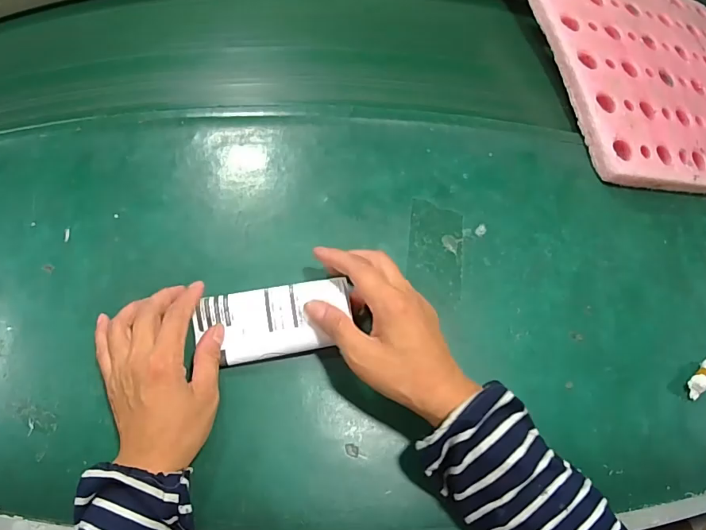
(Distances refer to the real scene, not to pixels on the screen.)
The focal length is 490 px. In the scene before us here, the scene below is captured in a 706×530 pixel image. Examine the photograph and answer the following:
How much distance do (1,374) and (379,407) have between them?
32.1cm

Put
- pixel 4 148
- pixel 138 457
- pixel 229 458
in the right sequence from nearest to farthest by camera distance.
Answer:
pixel 138 457, pixel 229 458, pixel 4 148

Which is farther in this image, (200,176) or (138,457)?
(200,176)

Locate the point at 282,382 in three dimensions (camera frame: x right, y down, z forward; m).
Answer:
(-0.053, 0.088, 0.357)

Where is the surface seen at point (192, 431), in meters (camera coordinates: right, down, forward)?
(-0.106, 0.109, 0.298)

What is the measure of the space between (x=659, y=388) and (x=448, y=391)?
0.254 meters

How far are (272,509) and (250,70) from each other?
43.8 cm

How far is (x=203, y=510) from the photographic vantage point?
30.8 cm

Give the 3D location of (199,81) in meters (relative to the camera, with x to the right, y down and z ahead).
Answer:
(-0.160, -0.205, 0.489)

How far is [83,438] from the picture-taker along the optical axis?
316 millimetres

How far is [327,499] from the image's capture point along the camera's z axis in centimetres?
32.4

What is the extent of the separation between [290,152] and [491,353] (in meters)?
0.257

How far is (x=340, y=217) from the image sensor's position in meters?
0.430

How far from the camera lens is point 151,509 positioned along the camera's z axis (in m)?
0.259

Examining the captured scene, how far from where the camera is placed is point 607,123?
48.4 centimetres

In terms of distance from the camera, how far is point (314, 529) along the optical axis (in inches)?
12.28

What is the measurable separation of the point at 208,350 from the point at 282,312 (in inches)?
2.43

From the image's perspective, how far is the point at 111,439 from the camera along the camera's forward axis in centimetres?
32.1

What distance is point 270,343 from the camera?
1.158 ft

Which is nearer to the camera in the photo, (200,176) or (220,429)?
(220,429)

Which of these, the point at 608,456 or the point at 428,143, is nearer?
the point at 608,456

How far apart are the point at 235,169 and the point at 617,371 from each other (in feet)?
1.313

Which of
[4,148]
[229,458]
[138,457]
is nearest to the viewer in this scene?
[138,457]
